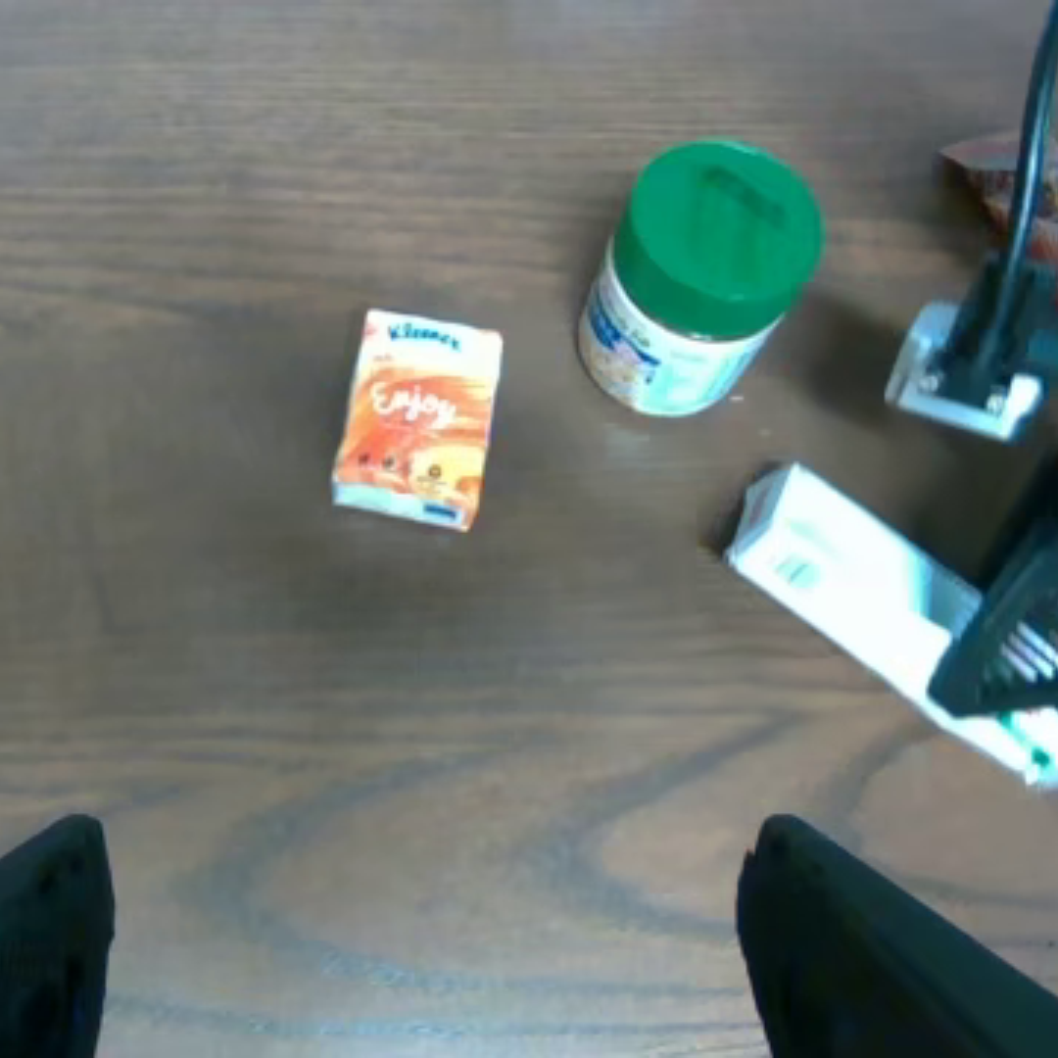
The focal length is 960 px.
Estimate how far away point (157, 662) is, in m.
0.33
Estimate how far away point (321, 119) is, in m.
0.43
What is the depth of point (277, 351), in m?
0.38
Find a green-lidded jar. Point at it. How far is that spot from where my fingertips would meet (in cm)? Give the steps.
Where the fingertips would meet: pixel (412, 869), depth ≈ 9.5 cm
Green-lidded jar: pixel (718, 239), depth ≈ 31.2 cm
Ahead = object depth - fingertip depth = 31.2 - 9.5 = 21.7 cm
Right of the fingertips ≈ 9.8 cm
Down from the fingertips ≈ -12.9 cm
Total distance = √(ahead² + right² + down²) = √(21.7² + 9.8² + (-12.9)²) = 27.1 cm
